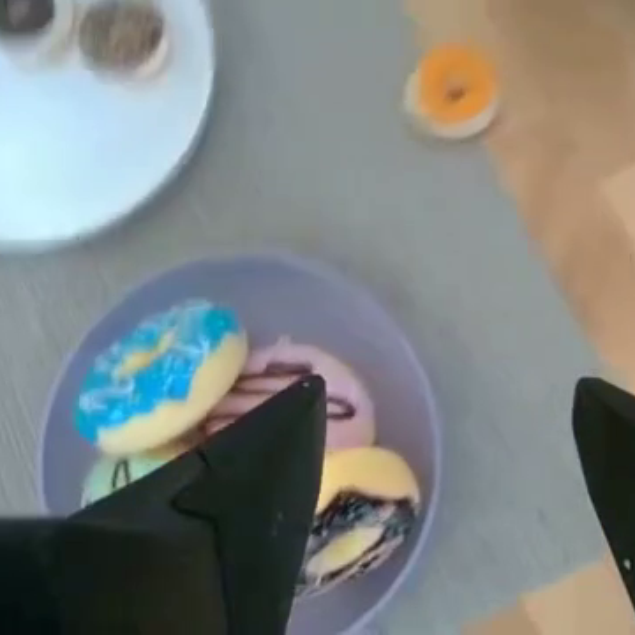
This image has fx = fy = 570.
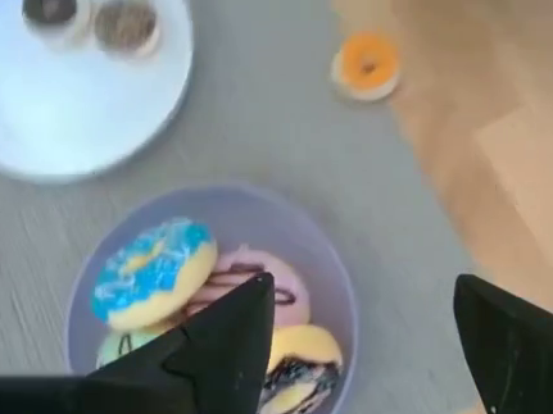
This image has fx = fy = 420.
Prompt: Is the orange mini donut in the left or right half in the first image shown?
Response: right

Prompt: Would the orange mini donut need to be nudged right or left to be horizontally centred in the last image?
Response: left

